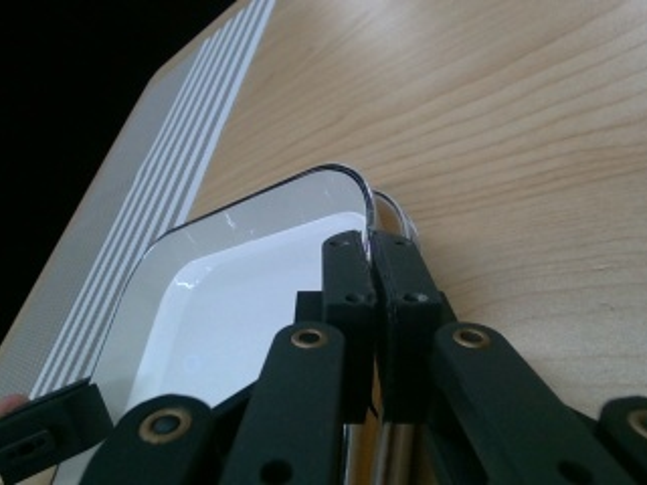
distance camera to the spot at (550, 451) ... 1.9 in
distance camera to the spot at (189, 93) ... 18.9 in
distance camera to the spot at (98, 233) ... 17.4 in
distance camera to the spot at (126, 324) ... 8.1 in
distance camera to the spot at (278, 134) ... 10.9 in
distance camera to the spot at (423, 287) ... 3.1 in
